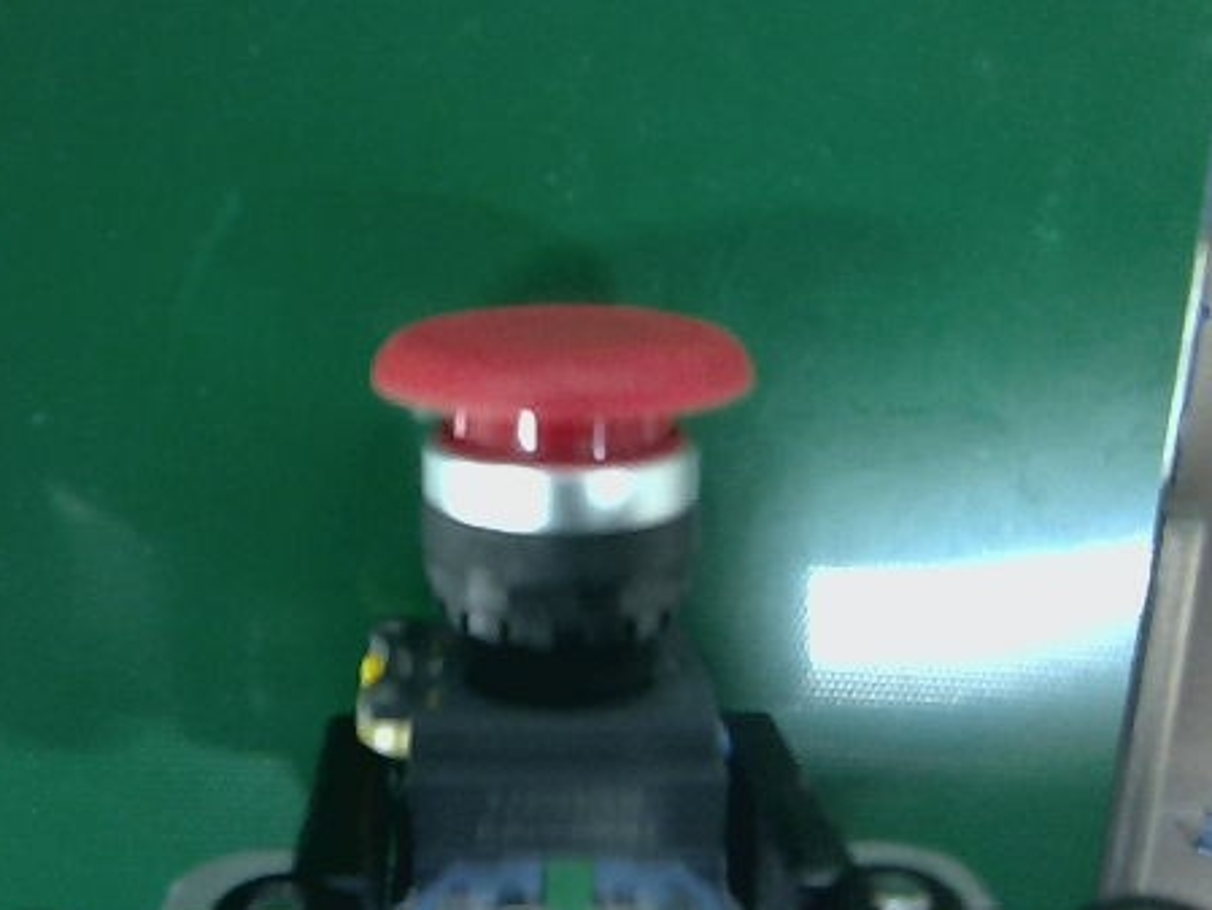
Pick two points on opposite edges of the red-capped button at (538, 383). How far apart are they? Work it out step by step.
Actual size ~ 4.0 cm
Opposite edges: (373, 383), (751, 383)
Apparent size = 751 - 373 = 378 px
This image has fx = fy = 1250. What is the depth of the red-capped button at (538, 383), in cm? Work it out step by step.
Depth = focal length * actual size / apparent size = 1250 * 4.0 / 378 = 13.2 cm
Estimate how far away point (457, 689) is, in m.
0.132
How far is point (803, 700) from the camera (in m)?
0.157
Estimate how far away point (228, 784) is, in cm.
13.9
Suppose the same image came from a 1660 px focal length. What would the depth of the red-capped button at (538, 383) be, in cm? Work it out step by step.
Depth = focal length * actual size / apparent size = 1660 * 4.0 / 378 = 17.6 cm
